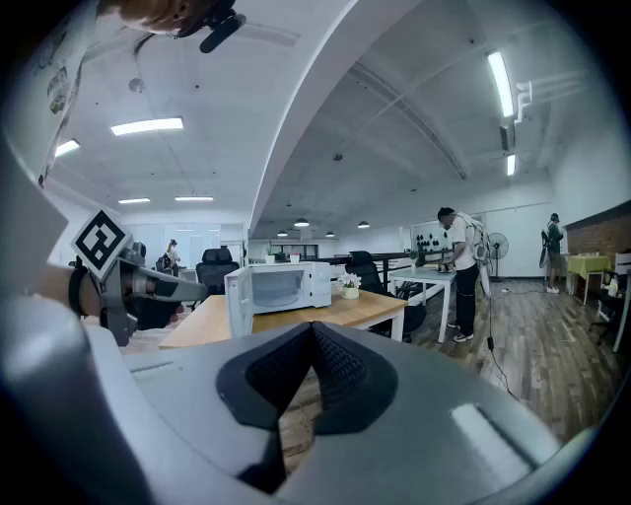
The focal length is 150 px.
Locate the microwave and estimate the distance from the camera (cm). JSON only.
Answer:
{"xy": [286, 286], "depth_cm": 99.9}

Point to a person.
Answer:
[458, 271]

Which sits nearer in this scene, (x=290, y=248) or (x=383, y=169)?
(x=383, y=169)

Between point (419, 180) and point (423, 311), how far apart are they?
440.2cm

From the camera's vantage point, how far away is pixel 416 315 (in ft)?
3.672

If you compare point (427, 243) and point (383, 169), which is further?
point (427, 243)

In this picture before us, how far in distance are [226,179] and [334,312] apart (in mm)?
4341

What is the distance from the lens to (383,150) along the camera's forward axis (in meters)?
2.825

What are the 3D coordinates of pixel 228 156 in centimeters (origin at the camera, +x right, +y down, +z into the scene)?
(-195.4, -209.1, 273.1)

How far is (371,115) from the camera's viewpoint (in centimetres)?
198.9

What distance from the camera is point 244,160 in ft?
9.636

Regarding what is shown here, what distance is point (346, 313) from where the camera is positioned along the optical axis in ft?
2.312

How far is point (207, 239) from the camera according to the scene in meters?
4.219

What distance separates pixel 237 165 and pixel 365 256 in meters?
3.522

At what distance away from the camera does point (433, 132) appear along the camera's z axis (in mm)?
2022

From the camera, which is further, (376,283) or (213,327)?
(376,283)

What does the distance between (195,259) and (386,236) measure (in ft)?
21.244

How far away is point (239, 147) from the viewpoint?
2.542m

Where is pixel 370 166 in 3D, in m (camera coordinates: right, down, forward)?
(1.400, -2.137, 3.393)
